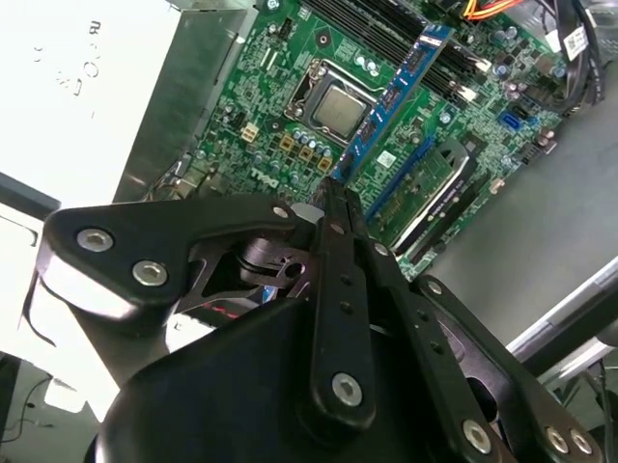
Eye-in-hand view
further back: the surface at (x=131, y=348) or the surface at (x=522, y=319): the surface at (x=522, y=319)
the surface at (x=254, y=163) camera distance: 0.33 m
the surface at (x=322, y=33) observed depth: 0.28 m
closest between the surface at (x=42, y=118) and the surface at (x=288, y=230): the surface at (x=288, y=230)
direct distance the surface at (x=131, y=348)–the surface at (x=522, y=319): 0.23 m
